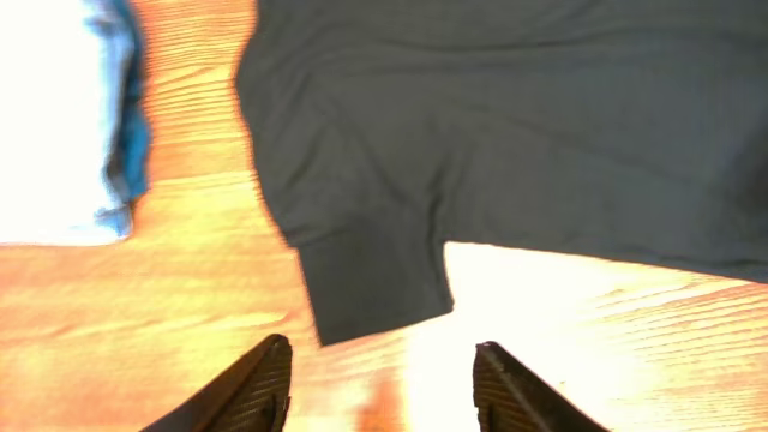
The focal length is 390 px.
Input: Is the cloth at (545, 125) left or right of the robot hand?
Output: Right.
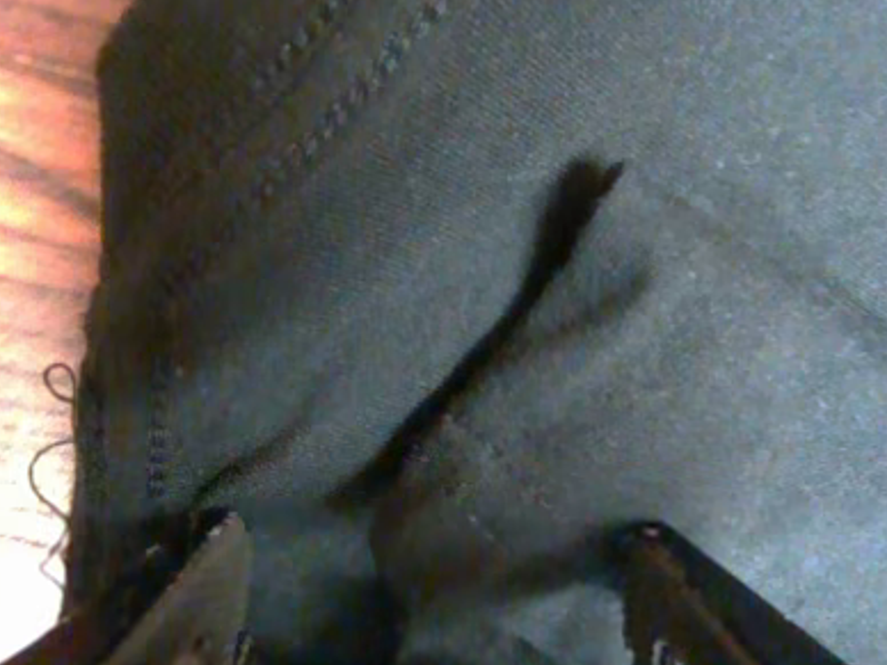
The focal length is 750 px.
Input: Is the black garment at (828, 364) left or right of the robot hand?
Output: Right.
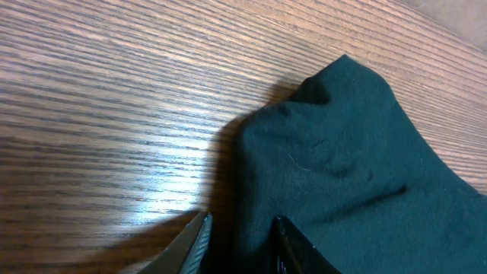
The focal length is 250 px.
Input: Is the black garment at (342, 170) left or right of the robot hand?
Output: Right.
